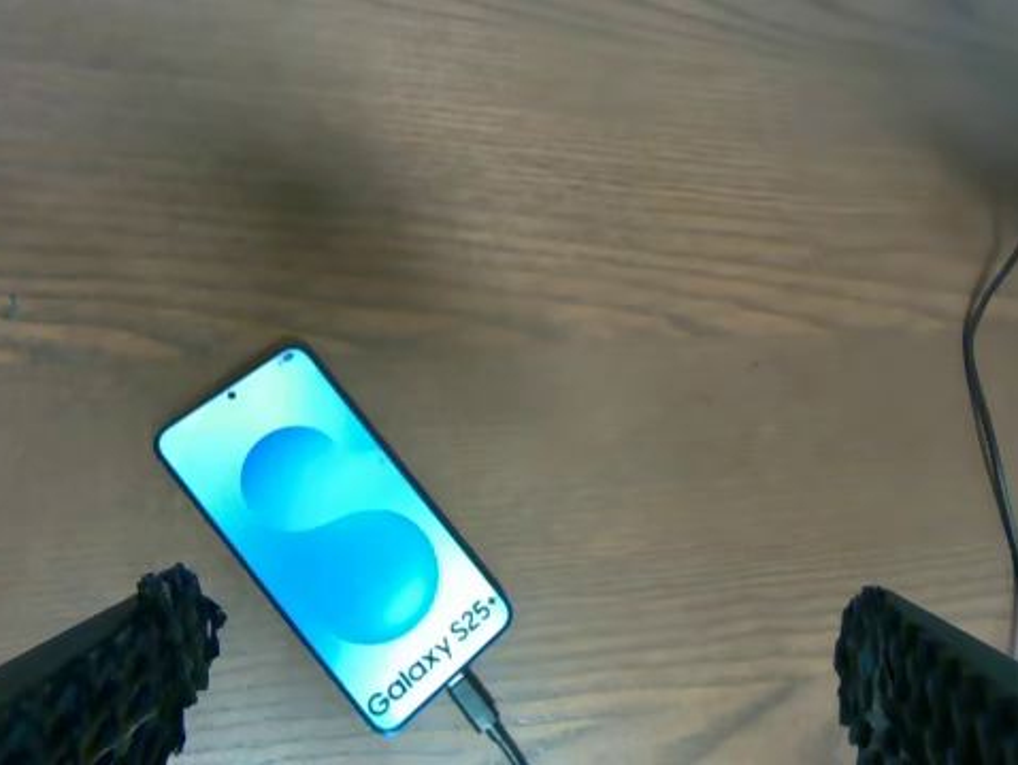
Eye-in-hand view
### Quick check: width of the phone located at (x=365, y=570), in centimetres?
7.4 centimetres

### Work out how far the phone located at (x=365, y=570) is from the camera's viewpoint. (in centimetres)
28.9 centimetres

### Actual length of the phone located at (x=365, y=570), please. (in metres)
0.154 metres

